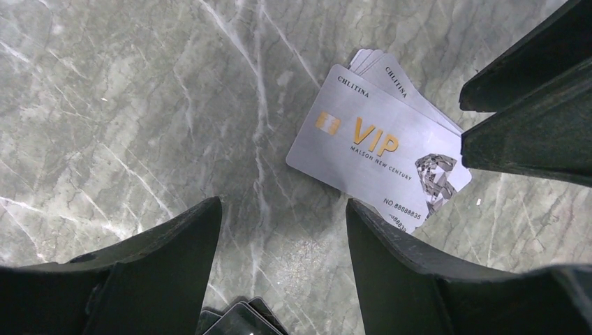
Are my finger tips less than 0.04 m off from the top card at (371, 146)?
no
